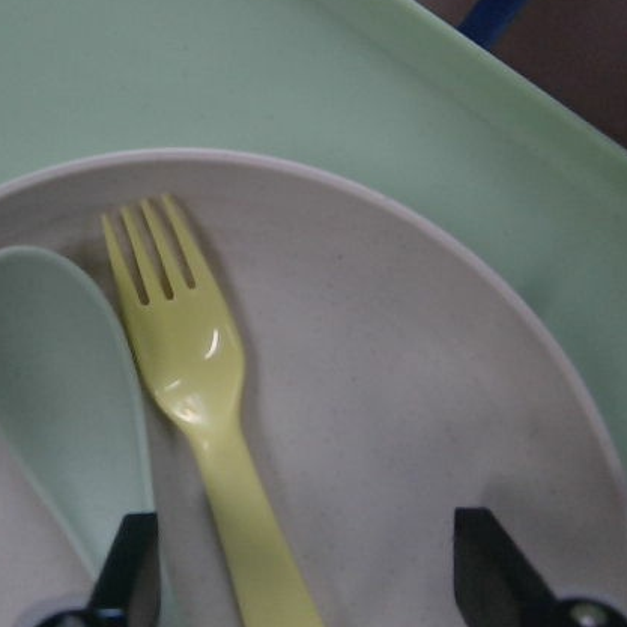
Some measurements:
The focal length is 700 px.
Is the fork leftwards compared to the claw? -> Yes
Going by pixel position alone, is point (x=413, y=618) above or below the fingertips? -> In the photo, point (x=413, y=618) is below the fingertips.
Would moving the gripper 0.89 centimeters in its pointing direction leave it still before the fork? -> Yes
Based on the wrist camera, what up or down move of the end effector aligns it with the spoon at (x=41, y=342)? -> It's 4.3 centimeters up.
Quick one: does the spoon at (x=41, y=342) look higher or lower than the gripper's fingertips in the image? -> In the image, the spoon at (x=41, y=342) appears higher than the gripper's fingertips.
